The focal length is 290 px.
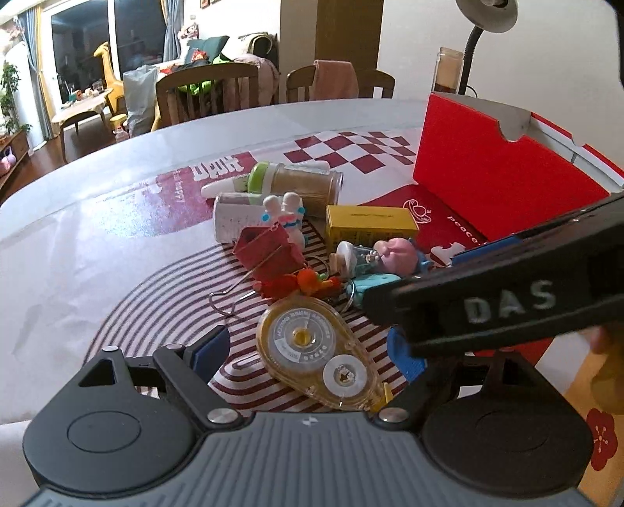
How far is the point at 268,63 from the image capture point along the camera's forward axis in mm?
1597

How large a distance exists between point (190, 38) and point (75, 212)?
4569mm

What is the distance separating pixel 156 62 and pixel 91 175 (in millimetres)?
4513

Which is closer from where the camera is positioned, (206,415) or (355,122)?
(206,415)

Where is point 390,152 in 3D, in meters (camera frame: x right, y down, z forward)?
(0.114, -0.148, 0.373)

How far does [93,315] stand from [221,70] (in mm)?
1201

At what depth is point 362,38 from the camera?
184.4cm

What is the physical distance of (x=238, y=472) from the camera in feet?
0.142

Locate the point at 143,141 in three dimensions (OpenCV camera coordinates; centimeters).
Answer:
(-28.2, -20.5, 41.7)

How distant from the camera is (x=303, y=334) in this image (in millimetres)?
154

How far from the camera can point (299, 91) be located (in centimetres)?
92.6

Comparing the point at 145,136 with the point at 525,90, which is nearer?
the point at 145,136

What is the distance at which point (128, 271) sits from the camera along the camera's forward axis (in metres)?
0.212

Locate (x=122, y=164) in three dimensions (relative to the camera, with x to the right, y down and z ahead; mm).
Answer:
(-277, -143, 357)

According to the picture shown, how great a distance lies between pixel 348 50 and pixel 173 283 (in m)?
2.421

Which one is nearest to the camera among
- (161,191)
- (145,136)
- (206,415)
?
(206,415)

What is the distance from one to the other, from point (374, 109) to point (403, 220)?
1.451ft

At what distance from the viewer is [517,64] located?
0.559 m

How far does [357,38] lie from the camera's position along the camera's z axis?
5.997ft

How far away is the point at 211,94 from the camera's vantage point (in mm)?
1439

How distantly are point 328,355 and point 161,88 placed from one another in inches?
48.79

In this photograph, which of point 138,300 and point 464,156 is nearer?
point 138,300

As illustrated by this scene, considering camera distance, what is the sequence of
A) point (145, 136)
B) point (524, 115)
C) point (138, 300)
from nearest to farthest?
point (138, 300), point (524, 115), point (145, 136)
